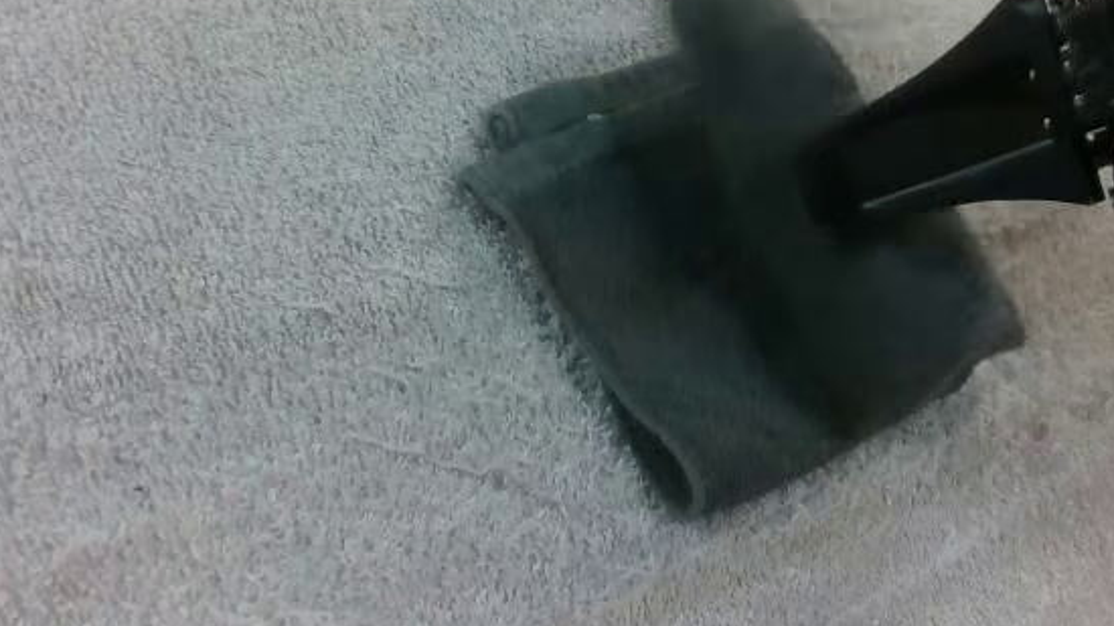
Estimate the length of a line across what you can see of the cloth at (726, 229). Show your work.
Physical span ≈ 12.9 cm
Edge pixels: (622, 73), (864, 436)
Span in pixels = √((864 - 622)² + (436 - 73)²) = 436 px
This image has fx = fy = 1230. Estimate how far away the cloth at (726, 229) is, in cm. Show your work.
Distance = focal length · physical span / span in pixels = 1230 · 12.9 / 436 = 36.4 cm
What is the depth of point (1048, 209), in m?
0.451
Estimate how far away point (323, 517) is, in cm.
29.1
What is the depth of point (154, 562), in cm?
27.1
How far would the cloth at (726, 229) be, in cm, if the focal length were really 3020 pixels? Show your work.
Distance = focal length · physical span / span in pixels = 3020 · 12.9 / 436 = 89.4 cm
